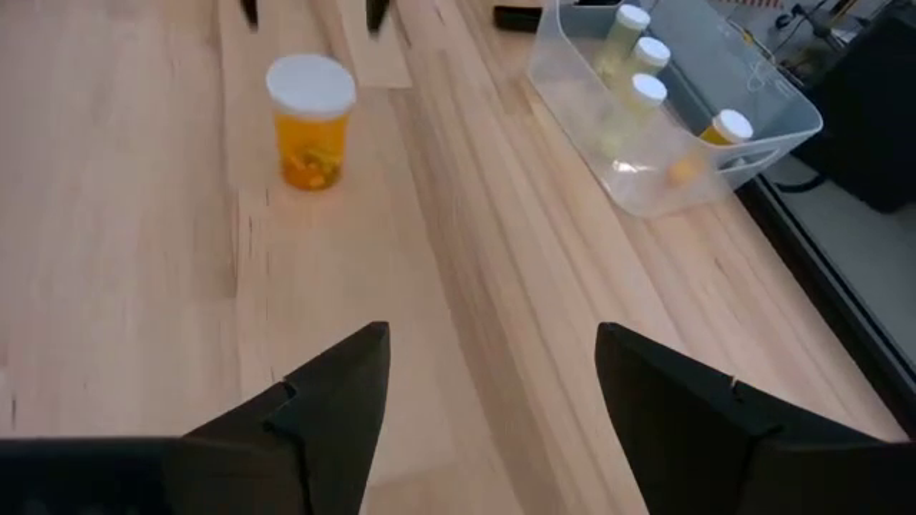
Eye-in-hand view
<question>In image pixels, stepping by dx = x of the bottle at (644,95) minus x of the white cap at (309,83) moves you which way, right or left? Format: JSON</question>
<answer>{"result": "right"}</answer>
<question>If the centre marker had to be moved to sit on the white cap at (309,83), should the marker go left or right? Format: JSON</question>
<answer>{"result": "left"}</answer>
